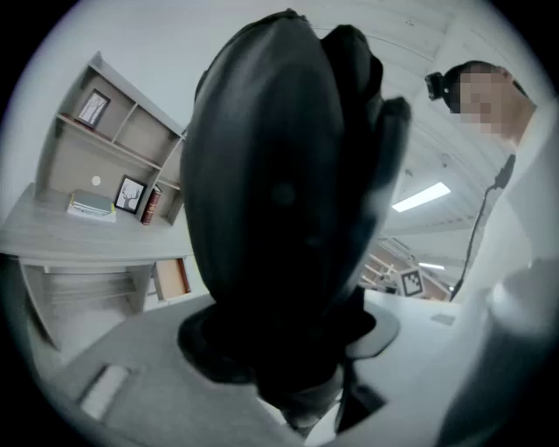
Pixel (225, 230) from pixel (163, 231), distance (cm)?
95.4 centimeters

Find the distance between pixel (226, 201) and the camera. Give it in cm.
6.1 centimeters

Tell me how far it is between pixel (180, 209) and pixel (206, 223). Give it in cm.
102.4 centimeters

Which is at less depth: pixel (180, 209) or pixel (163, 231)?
pixel (163, 231)

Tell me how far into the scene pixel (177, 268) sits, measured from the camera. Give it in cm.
66.5 centimeters

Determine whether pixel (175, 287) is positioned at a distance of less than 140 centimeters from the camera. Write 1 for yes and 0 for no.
1

